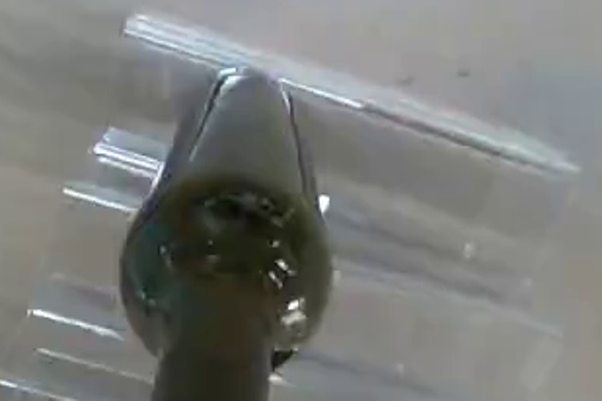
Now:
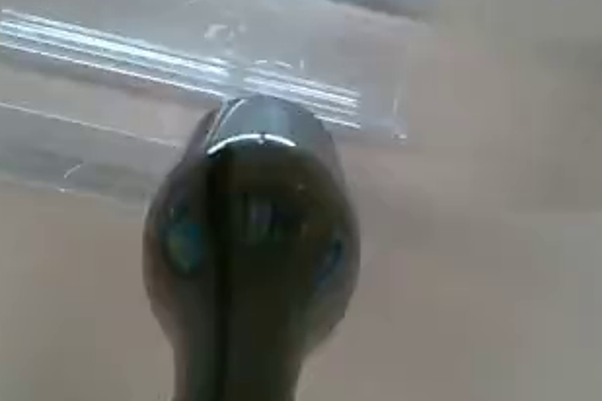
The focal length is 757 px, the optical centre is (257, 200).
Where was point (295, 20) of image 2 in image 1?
[391, 301]
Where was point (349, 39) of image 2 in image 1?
[445, 323]
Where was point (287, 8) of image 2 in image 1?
[385, 289]
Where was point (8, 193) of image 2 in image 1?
out of view
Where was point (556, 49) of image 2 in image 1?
out of view
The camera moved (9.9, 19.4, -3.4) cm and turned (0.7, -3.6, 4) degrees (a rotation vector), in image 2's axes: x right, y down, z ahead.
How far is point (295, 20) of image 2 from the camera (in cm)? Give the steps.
Match in image 1: (391, 301)
Lens distortion: small
Corrected for the turn = (391, 301) rotated by (-0.7, 3.6, -4) degrees = (448, 300)
Disparity in y = 300 - 20 = 280 px
Pixels from centre = 300 - 200 = 100 px
Depth = (focal length * move down - pixels from centre * move ahead) / disparity = (757 * 19.4 - 100 * (-3.4)) / 280 = (14685.8 - (-340)) / 280 = 15025.8 / 280 = 53.7 cm
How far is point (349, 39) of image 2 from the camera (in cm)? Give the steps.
Match in image 1: (445, 323)
Lens distortion: small
Corrected for the turn = (445, 323) rotated by (-0.7, 3.6, -4) degrees = (505, 319)
Disparity in y = 319 - 39 = 280 px
Pixels from centre = 319 - 200 = 119 px
Depth = (focal length * move down - pixels from centre * move ahead) / disparity = (757 * 19.4 - 119 * (-3.4)) / 280 = (14685.8 - (-404.6)) / 280 = 15090.4 / 280 = 53.9 cm
